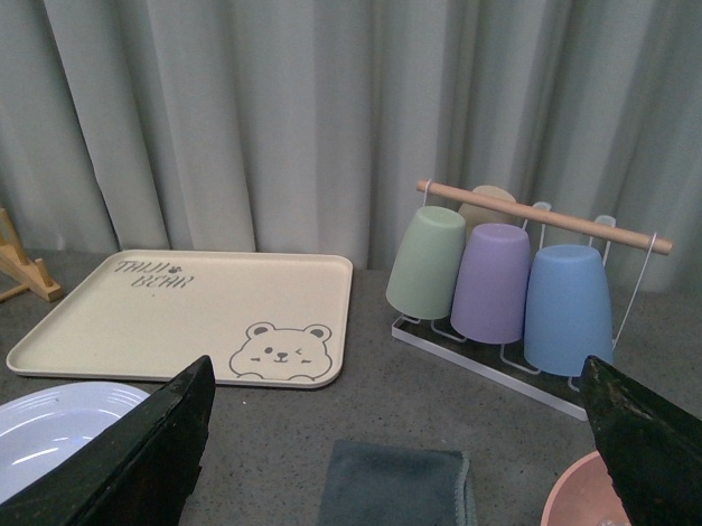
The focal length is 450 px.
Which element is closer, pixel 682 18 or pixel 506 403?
pixel 506 403

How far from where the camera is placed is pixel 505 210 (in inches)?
18.62

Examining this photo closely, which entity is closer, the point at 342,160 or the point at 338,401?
the point at 338,401

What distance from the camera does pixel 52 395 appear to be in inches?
16.50

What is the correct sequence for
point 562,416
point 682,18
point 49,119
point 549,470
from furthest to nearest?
1. point 49,119
2. point 682,18
3. point 562,416
4. point 549,470

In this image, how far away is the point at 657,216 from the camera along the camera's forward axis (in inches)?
24.53

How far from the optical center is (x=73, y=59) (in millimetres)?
544

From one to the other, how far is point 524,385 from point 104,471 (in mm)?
463

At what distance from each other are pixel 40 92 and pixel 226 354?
43.0 cm

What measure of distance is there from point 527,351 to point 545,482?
11.6cm

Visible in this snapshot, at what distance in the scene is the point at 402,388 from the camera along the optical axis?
46.9 cm

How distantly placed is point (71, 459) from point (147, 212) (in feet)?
2.19

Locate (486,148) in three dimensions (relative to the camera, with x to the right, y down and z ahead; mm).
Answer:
(190, -161, 624)

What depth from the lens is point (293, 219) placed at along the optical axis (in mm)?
671

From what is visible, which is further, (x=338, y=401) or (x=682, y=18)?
(x=682, y=18)

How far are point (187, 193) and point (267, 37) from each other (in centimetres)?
23.9

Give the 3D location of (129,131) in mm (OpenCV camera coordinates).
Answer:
(-302, -179, 606)

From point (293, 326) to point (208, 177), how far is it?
0.25 m

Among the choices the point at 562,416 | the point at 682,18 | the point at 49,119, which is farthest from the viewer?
the point at 49,119

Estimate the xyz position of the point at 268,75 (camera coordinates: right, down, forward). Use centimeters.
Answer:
(-10.5, -23.9, 56.7)

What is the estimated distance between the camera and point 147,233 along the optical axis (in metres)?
0.69

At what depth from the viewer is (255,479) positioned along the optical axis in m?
0.38

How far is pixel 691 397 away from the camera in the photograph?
46.0cm
